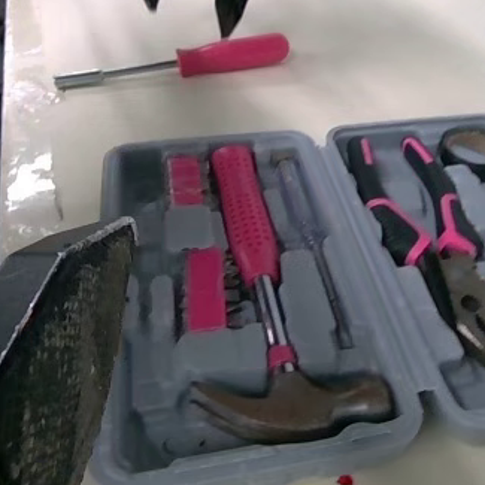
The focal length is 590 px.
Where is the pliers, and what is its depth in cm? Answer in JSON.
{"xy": [445, 258], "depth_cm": 27.7}
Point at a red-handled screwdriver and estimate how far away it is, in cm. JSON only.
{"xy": [255, 51], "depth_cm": 44.7}
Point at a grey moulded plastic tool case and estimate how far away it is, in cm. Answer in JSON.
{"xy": [158, 454], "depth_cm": 21.4}
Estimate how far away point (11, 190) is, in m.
0.343
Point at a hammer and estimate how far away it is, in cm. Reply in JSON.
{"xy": [299, 409], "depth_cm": 21.6}
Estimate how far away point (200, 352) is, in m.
0.236
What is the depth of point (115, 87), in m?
0.431
